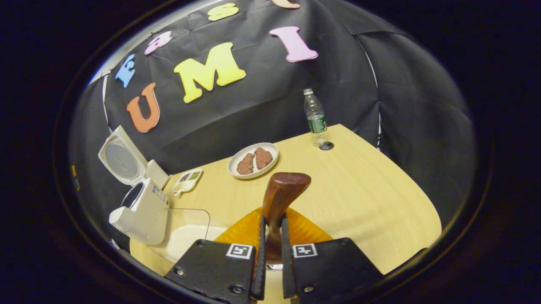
Query: For my depth test, please say which of the spot at pixel (252, 154) and the spot at pixel (324, 164) is the farther object.
a) the spot at pixel (324, 164)
b) the spot at pixel (252, 154)
Result: b)
Query: Which one's nearer, the spot at pixel (349, 224) or the spot at pixel (370, 106)?
a) the spot at pixel (370, 106)
b) the spot at pixel (349, 224)
Result: b)
Query: Tell me the distance from the viewpoint to the spot at pixel (305, 180).
a) 15.5cm
b) 8.6cm
c) 2.7cm
d) 4.8cm
Result: b)
Query: how far apart the spot at pixel (349, 224) and the spot at pixel (324, 164)
a) 44.4cm
b) 30.5cm
c) 20.9cm
d) 14.3cm
Result: c)
Query: Give me the depth of the spot at pixel (361, 235).
a) 31.4cm
b) 15.5cm
c) 3.8cm
d) 7.6cm
Result: b)
